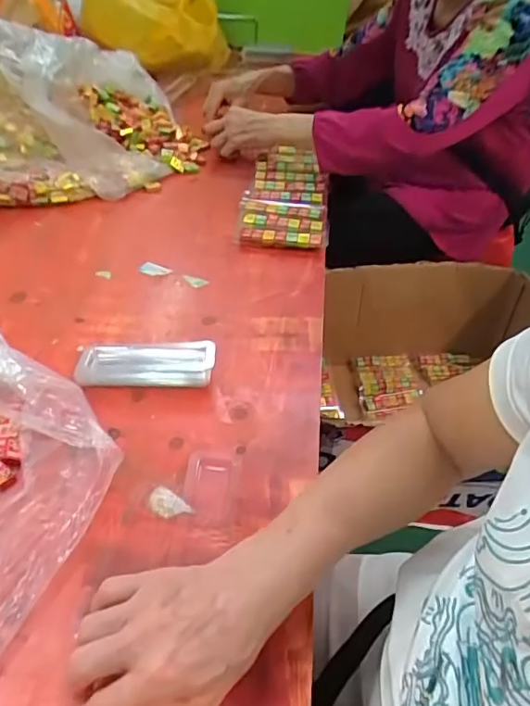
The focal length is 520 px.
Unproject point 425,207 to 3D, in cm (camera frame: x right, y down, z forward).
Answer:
(35.1, -31.9, 114.5)

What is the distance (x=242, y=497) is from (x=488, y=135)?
2.601 feet

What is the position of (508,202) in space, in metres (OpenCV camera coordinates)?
(0.507, -0.314, 1.094)

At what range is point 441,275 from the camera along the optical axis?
3.572ft

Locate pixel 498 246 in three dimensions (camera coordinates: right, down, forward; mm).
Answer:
(565, -257, 1273)

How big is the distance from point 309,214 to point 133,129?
0.393 meters

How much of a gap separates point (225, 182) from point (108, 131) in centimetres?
24.2

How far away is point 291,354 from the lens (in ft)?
1.972

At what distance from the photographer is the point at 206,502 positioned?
0.456 m

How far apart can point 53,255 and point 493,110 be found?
74.0 centimetres

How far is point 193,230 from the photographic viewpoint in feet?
2.648

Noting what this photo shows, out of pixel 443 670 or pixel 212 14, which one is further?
pixel 212 14

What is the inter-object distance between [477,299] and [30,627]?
3.369 feet

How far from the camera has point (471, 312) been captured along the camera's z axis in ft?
3.749

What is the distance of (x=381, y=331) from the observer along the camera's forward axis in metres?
1.131

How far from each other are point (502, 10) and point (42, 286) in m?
0.820

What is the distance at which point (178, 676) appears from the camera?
300 mm

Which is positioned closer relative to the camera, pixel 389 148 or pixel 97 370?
pixel 97 370

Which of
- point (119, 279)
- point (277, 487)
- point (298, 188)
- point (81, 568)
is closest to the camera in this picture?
point (81, 568)

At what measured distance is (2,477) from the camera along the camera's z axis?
17.98 inches

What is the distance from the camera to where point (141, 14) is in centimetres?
118.7

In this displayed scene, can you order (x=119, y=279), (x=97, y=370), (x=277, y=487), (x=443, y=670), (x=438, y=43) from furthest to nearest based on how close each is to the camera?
1. (x=438, y=43)
2. (x=119, y=279)
3. (x=97, y=370)
4. (x=277, y=487)
5. (x=443, y=670)
